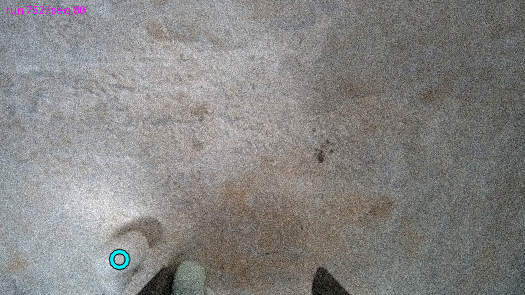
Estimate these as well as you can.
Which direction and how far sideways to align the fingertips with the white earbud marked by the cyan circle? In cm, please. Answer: 5.0 centimetres to the left.
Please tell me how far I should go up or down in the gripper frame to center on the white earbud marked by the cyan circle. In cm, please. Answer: 1.9 centimetres up.
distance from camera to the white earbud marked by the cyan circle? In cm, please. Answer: 8.1 centimetres.
